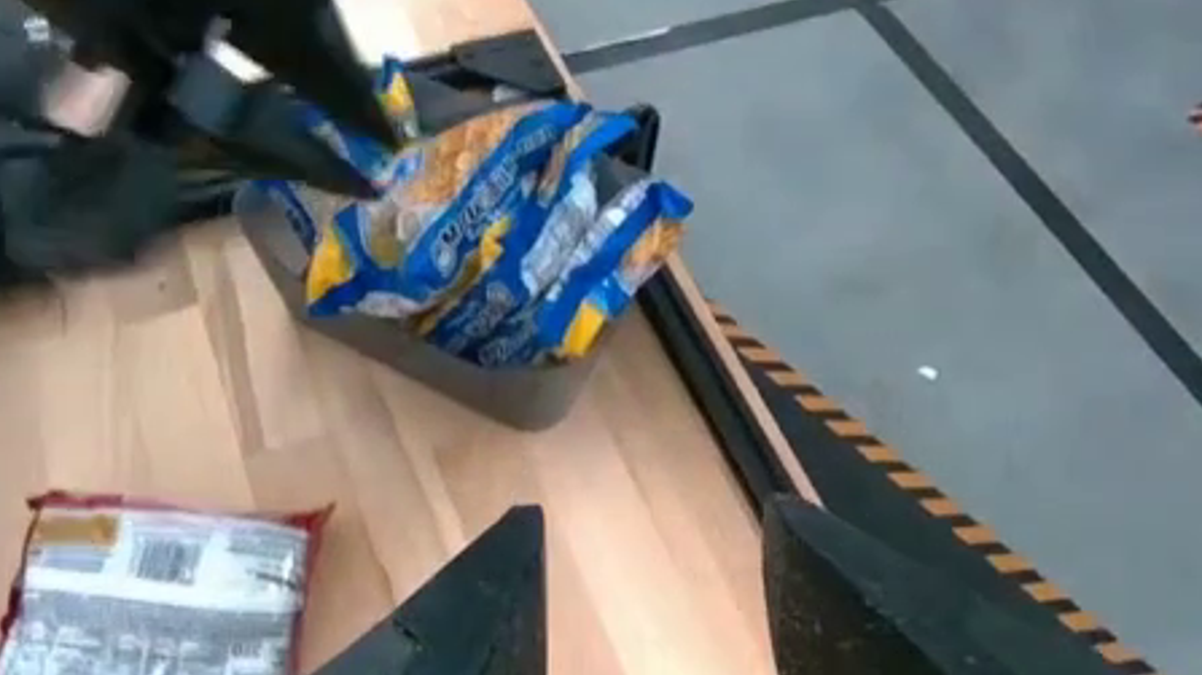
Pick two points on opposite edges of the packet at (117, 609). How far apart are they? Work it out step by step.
True span: about 12.3 cm
Edge pixels: (12, 603), (299, 622)
Span in the image = sqrt((299 - 12)^2 + (622 - 603)^2) = 288 px
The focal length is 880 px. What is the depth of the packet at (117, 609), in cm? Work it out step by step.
Distance from the camera = focal length * true span / span in the image = 880 * 12.3 / 288 = 37.6 cm
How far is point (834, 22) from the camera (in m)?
1.90
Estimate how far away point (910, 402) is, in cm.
145.3
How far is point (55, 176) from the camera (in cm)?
24.9
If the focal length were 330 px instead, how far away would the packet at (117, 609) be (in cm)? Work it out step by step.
Distance from the camera = focal length * true span / span in the image = 330 * 12.3 / 288 = 14.1 cm
